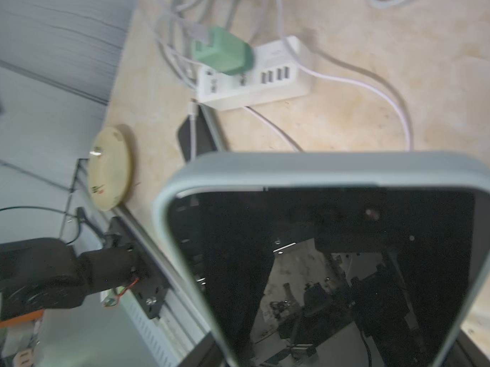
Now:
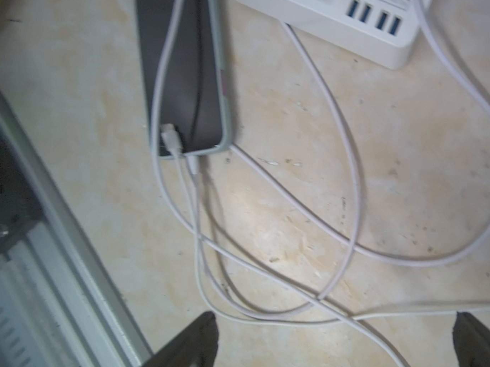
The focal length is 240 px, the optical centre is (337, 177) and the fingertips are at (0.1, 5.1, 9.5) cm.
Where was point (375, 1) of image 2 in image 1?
[272, 67]
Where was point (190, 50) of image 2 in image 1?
[206, 150]
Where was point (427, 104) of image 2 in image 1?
[334, 101]
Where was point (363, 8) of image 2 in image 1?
[268, 74]
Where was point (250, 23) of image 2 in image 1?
[230, 117]
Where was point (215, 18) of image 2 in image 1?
[212, 126]
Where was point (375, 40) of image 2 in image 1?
[281, 86]
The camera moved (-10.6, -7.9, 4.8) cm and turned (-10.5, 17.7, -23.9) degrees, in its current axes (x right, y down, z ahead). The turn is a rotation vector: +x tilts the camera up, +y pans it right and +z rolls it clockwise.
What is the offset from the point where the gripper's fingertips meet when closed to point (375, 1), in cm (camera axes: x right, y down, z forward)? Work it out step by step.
Same point in image 1: (272, 67)
Lens distortion: small
With the camera's turn undone = (272, 67) rotated by (10.5, -17.7, 23.9) degrees = (247, -49)
Disparity in x = 247 - 375 = -128 px
Pixels from centre = 247 - 337 = -90 px
Depth = (focal length × move right - pixels from centre × move ahead) / disparity = (240 × (-10.6) - (-90) × 4.8) / (-128) = (-2544 - (-432)) / (-128) = -2112 / (-128) = 16.5 cm
Right of the camera ≈ 2.6 cm
Down from the camera ≈ -11.3 cm
From the fingertips = (right, down, depth) - fingertips = (2.6, -11.3, 16.5) - (0.1, 5.1, 9.5) = (2.5, -16.4, 7.0) cm
Between the fingers? no
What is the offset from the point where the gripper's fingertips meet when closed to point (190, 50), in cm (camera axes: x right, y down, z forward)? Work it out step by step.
Same point in image 1: (206, 150)
Lens distortion: small
With the camera's turn undone = (206, 150) rotated by (10.5, -17.7, 23.9) degrees = (117, 3)
Disparity in x = 117 - 190 = -73 px
Pixels from centre = 117 - 337 = -220 px
Depth = (focal length × move right - pixels from centre × move ahead) / disparity = (240 × (-10.6) - (-220) × 4.8) / (-73) = (-2544 - (-1056)) / (-73) = -1488 / (-73) = 20.4 cm
Right of the camera ≈ -12.5 cm
Down from the camera ≈ -10.0 cm
From the fingertips = (right, down, depth) - fingertips = (-12.5, -10.0, 20.4) - (0.1, 5.1, 9.5) = (-12.6, -15.1, 10.9) cm
Between the fingers? no
